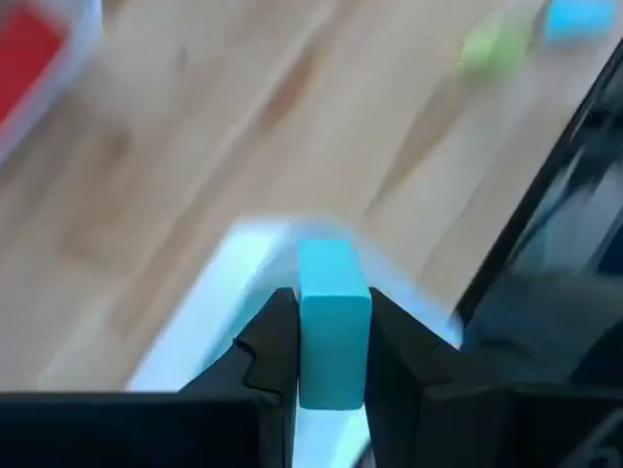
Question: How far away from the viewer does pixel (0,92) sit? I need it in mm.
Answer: 168 mm.

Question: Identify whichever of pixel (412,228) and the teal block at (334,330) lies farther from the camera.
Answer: Pixel (412,228).

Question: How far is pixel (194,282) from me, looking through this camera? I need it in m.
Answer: 0.250 m.

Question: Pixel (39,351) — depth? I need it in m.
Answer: 0.215 m.

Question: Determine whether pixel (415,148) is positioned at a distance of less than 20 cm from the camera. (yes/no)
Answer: No.

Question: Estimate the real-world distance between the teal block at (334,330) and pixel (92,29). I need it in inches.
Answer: 8.0 in.

